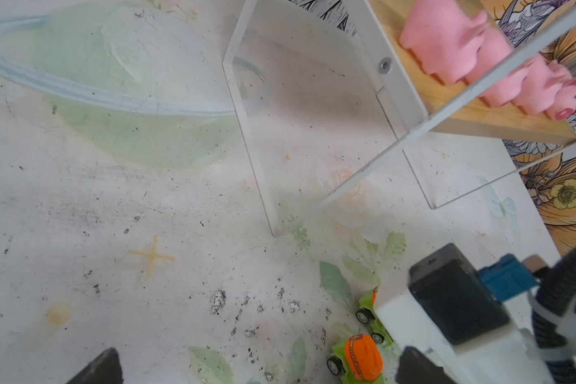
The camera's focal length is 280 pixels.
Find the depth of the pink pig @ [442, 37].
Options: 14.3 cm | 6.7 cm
14.3 cm
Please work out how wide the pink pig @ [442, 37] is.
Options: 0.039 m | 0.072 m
0.039 m
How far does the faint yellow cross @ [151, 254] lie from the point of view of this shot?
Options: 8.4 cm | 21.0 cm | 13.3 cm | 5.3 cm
21.0 cm
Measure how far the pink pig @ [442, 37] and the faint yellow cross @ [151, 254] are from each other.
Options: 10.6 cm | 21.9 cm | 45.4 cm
21.9 cm
